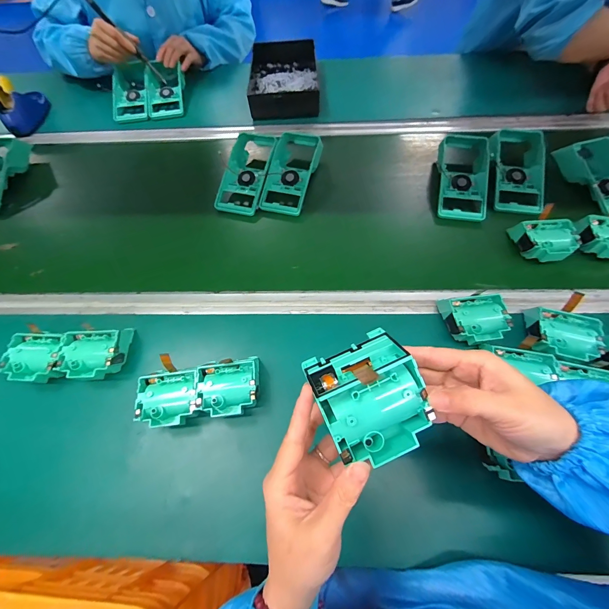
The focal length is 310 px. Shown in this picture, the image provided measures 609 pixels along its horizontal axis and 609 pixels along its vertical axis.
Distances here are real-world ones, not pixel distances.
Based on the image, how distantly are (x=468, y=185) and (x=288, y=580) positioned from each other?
62.1 cm

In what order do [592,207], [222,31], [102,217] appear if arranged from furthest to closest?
[222,31] → [102,217] → [592,207]

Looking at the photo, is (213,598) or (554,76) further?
(554,76)

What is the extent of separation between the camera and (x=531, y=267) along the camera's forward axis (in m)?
0.50

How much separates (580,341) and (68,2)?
1.28 meters

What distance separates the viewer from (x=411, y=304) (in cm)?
46.6

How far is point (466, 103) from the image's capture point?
0.92 meters

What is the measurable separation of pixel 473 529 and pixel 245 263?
68.2 centimetres

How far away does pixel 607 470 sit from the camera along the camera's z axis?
19.7 centimetres

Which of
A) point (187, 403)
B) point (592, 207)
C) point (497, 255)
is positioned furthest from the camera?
point (592, 207)

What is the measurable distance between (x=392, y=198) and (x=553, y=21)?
0.45 meters

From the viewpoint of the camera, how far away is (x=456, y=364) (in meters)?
0.23

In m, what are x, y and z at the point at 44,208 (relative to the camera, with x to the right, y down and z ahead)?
(-0.568, -0.209, 0.667)

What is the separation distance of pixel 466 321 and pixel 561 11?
0.66 meters

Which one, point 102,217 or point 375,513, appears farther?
point 102,217

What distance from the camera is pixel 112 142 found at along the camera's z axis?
68.0 cm

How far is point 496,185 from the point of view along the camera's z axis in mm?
565

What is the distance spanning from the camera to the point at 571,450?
20.4 centimetres

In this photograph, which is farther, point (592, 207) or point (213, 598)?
point (592, 207)

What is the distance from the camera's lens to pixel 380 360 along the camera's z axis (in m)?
0.23

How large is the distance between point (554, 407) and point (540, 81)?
0.96 metres

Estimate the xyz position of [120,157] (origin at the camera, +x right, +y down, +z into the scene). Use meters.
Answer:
(-0.419, -0.333, 0.694)

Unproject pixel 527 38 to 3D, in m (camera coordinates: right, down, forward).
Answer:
(0.461, -0.548, 0.630)
